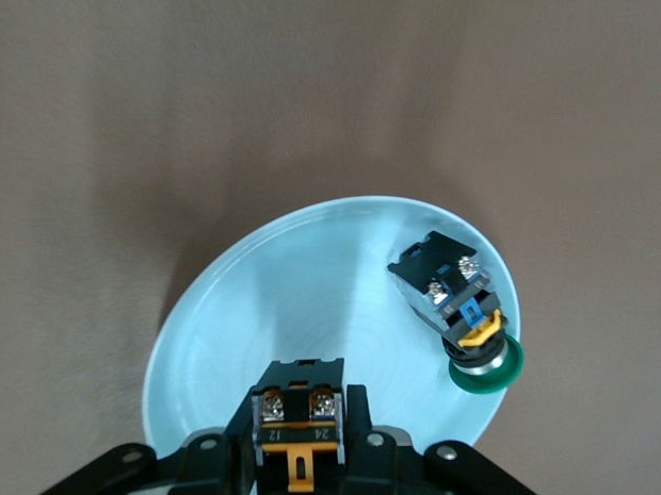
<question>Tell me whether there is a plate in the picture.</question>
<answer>Yes, there is a plate in the picture.</answer>
<question>From where the camera stands, is the point at (186, 153) or the point seen at (299, 411) closer?</question>
<answer>The point seen at (299, 411).</answer>
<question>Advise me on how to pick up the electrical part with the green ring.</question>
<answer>Grip it gently by the sides of its rectangular body, keeping clear of the metal screw terminals.</answer>
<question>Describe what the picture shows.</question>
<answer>A light blue plate on a plain brownish surface holds an electrical switch part with a green end, while a black gripper at the bottom edge holds or sits behind a similar part with screw terminals.</answer>
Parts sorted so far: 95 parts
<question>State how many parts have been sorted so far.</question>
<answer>95 parts</answer>
<question>dist the point seen at (299, 411) to the blue plate seen at (308, 280)? No need to be exact.</question>
<answer>7 centimetres.</answer>
